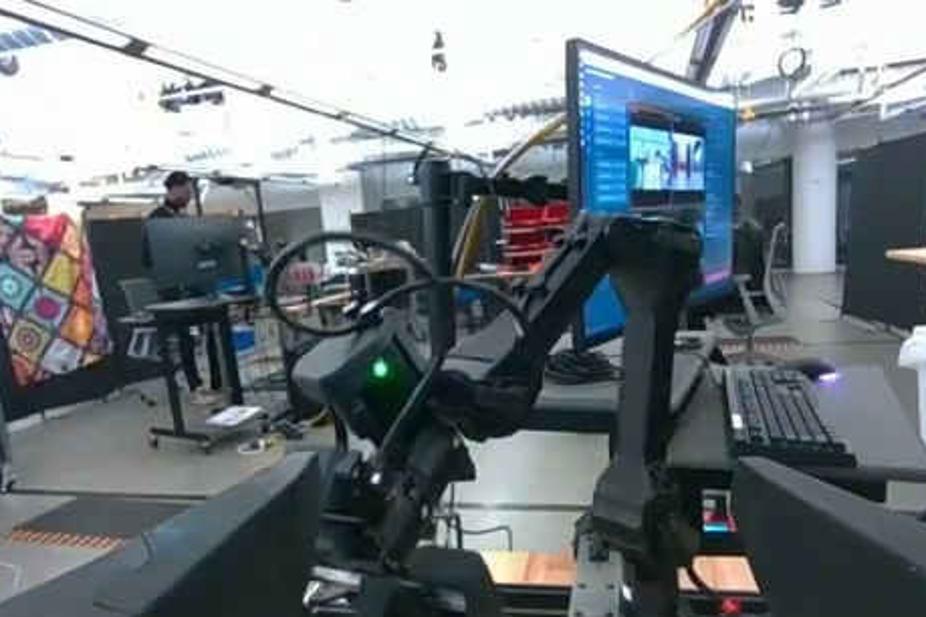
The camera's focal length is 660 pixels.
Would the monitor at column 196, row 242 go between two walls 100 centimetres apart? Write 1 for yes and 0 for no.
1

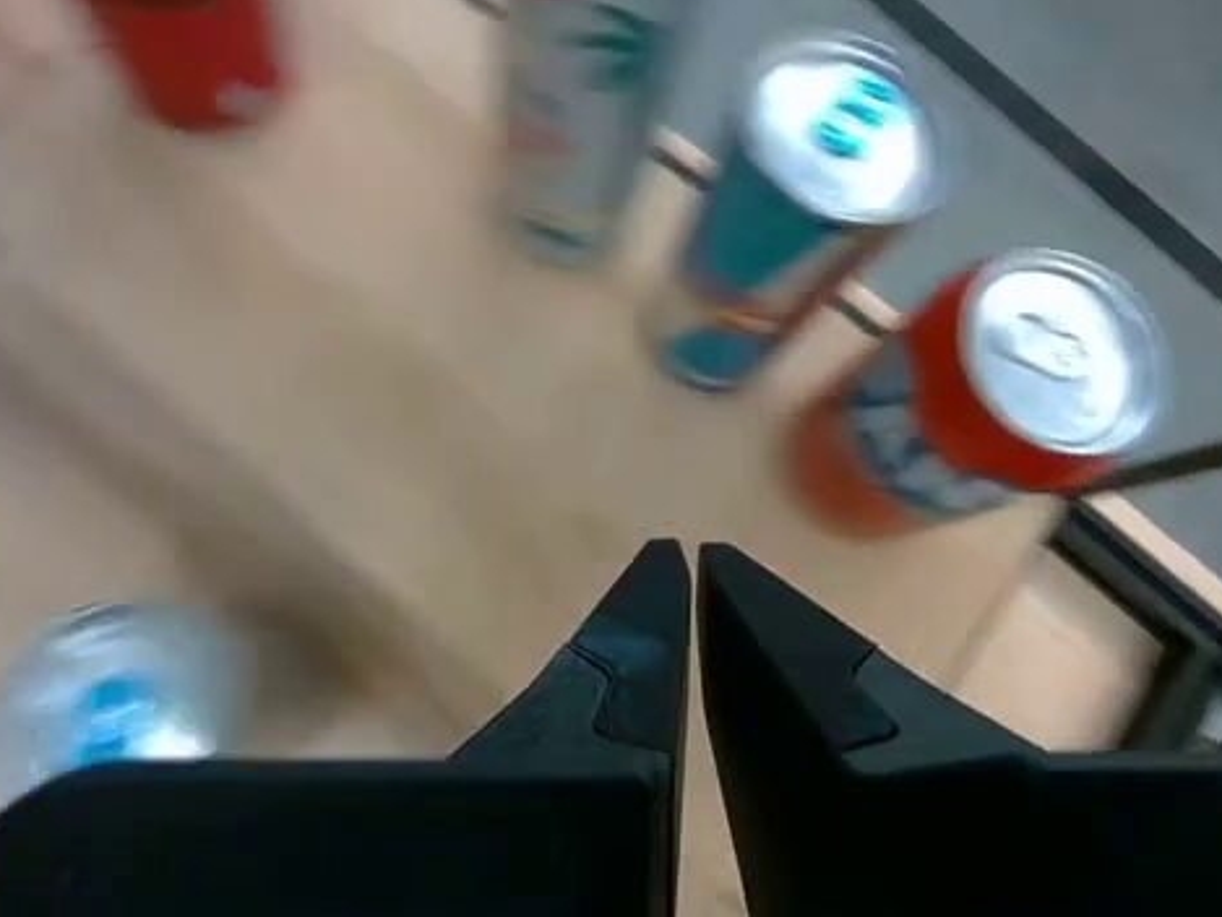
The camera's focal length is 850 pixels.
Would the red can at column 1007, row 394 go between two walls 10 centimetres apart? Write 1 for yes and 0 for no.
1

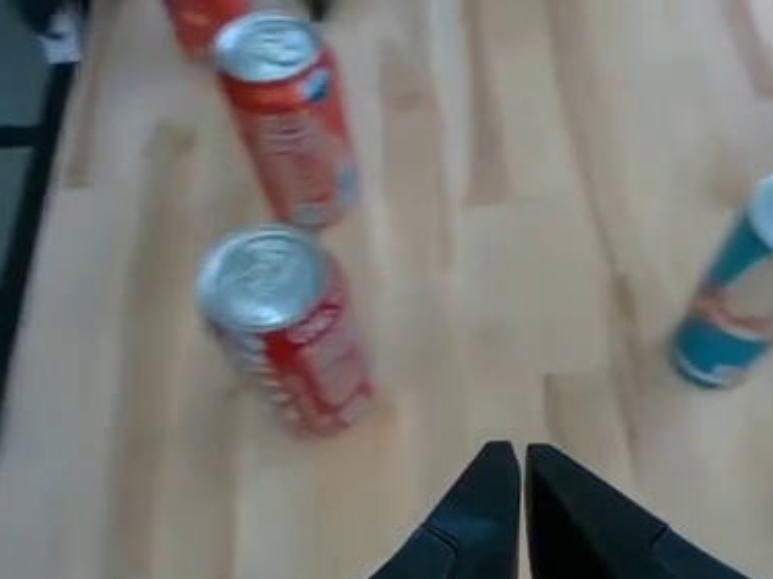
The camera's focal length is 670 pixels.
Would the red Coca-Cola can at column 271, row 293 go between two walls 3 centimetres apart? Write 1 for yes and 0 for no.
0

